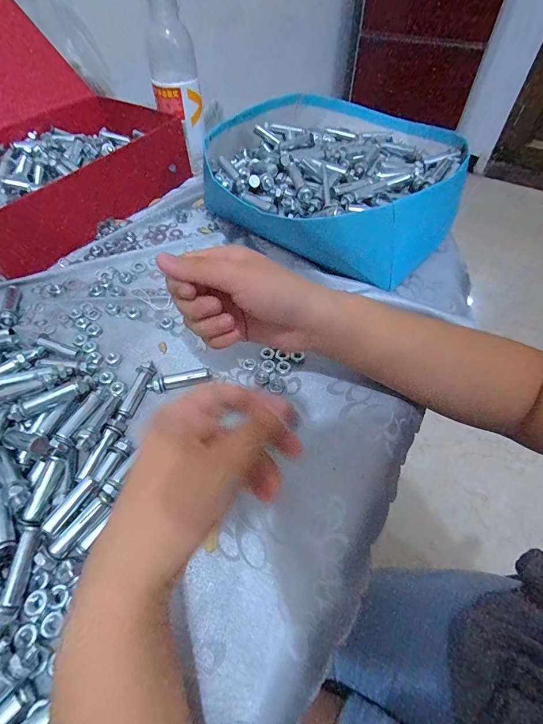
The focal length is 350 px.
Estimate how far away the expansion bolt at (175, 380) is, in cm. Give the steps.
Edges: (146, 388), (211, 372)
Physical size ≈ 5.8 cm
Apparent size = √((211 − 146)² + (388 − 372)²) = 67 px
Depth = focal length × physical size ÷ apparent size = 350 × 5.8 ÷ 67 = 30.3 cm
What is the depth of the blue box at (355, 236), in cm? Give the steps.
Edges: (203, 150), (454, 220)
Physical size ≈ 32.5 cm
Apparent size = √((454 − 203)² + (220 − 150)²) = 261 px
Depth = focal length × physical size ÷ apparent size = 350 × 32.5 ÷ 261 = 43.6 cm
